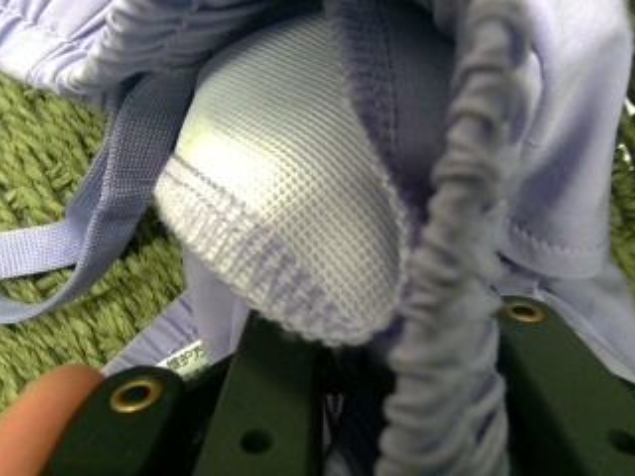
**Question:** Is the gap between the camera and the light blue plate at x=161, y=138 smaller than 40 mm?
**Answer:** I can't see the light blue plate here.

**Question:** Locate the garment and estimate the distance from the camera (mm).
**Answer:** x=290, y=199, 72 mm

